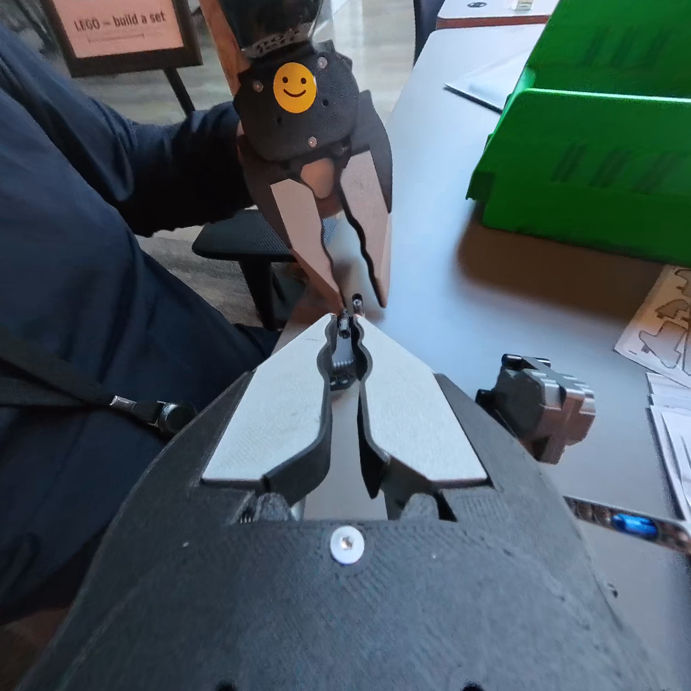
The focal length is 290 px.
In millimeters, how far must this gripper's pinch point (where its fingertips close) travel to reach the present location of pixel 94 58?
734

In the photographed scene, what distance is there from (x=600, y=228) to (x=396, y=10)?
477.3 centimetres

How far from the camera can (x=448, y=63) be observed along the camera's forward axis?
1.461 ft

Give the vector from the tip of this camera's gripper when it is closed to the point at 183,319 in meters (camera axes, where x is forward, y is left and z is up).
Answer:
(0.113, 0.148, 0.010)

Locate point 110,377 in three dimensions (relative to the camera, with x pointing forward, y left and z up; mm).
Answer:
(203, 165, -22)

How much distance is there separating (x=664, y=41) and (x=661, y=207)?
0.639 feet

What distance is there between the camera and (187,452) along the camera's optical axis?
6.9 centimetres

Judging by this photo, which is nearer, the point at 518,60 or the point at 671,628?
the point at 671,628

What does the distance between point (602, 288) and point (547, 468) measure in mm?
146

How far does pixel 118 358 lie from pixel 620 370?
33.8cm

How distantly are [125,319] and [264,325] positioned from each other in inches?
14.72

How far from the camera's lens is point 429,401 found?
0.085m

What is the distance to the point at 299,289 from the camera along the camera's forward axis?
1.200 metres

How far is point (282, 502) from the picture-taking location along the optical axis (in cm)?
5.9

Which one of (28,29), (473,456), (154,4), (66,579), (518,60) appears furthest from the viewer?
(28,29)

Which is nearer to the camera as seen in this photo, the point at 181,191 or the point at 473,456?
the point at 473,456

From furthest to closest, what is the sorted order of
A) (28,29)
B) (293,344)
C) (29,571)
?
(28,29)
(29,571)
(293,344)

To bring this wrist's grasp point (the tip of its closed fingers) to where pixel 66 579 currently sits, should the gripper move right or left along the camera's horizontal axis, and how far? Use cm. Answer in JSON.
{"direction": "left", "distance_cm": 19.0}

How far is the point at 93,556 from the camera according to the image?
201 millimetres

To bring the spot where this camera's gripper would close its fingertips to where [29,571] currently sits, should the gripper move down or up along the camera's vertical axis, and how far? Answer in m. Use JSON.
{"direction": "down", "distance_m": 0.151}

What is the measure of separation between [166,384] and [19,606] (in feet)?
0.519

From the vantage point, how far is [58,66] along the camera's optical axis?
9.571ft

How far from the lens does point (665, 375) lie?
17.7 centimetres

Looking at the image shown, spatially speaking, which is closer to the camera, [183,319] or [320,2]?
[320,2]

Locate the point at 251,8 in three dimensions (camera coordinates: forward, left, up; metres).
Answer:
(0.107, 0.035, 0.124)

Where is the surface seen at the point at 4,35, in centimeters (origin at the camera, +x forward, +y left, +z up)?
(21.2, 25.0, 22.7)

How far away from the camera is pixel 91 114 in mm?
266
